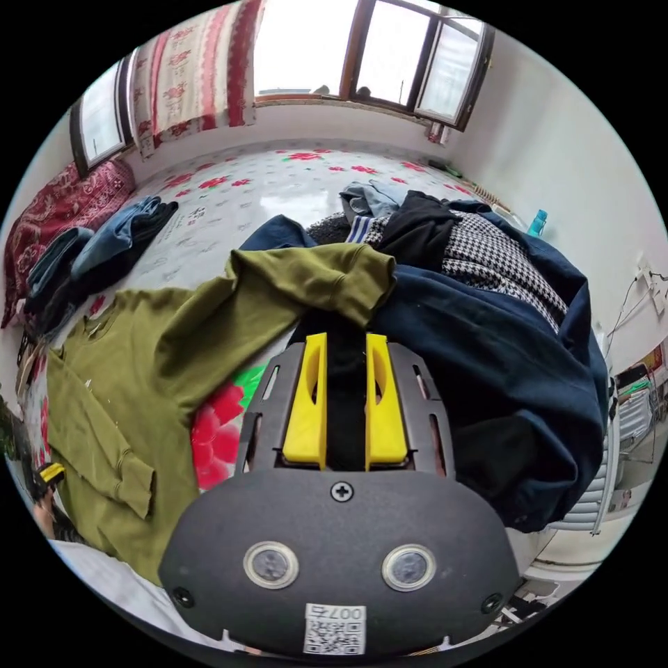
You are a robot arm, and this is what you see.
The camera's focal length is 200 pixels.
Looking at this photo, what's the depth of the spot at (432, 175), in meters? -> 1.071 meters
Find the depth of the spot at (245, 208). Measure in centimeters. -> 55.0 centimeters
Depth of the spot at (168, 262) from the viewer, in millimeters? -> 416 millimeters
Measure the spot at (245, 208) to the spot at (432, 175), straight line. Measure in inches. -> 56.5 inches
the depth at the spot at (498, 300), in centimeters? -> 22.2 centimeters
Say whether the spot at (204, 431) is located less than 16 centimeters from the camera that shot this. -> no
